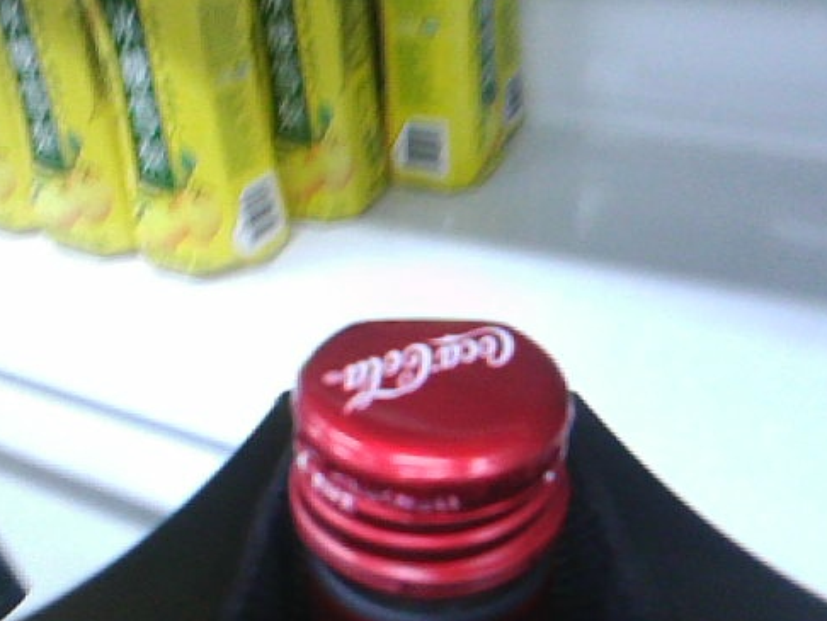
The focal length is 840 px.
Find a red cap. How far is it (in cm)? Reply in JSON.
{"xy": [433, 489], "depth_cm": 7.9}
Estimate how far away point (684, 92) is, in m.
0.52
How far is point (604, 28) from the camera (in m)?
0.52
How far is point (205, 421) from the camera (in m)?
0.30
